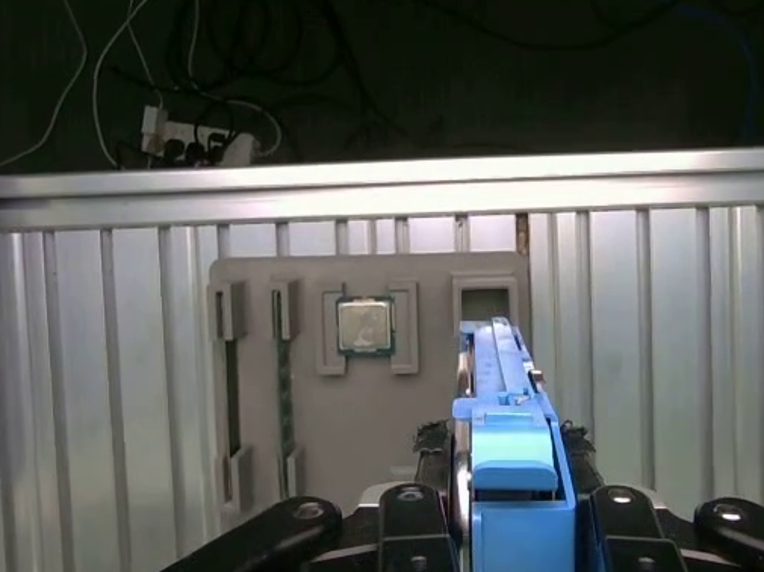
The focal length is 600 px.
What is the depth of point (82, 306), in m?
0.40
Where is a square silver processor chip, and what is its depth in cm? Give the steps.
Position in the image: (363, 315)
Opposite edges: (365, 298), (365, 354)
Span in pixels = 354 - 298 = 56 px
True span ~ 3.6 cm
Distance = focal length * true span / span in pixels = 600 * 3.6 / 56 = 38.6 cm
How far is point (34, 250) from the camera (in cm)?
39.7
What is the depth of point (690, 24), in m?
1.21
